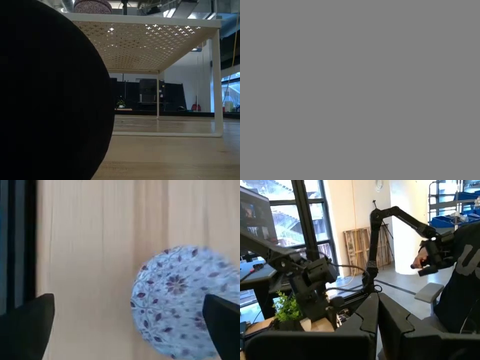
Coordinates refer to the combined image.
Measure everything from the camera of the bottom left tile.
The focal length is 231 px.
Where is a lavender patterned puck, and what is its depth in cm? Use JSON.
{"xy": [189, 302], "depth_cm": 11.6}
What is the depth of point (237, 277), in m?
0.115
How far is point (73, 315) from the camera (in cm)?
16.6
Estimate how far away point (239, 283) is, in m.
0.115
